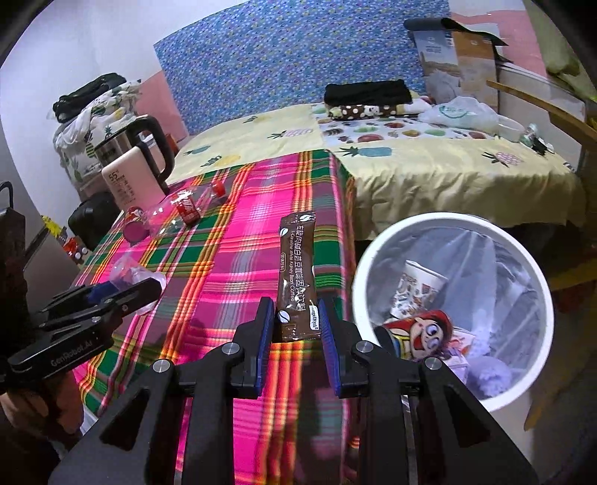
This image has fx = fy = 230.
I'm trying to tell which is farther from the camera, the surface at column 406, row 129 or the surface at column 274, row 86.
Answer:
the surface at column 274, row 86
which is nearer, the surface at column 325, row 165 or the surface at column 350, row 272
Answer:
the surface at column 350, row 272
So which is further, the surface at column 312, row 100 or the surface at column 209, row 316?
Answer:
the surface at column 312, row 100
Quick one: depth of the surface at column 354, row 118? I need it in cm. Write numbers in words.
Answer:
ninety centimetres
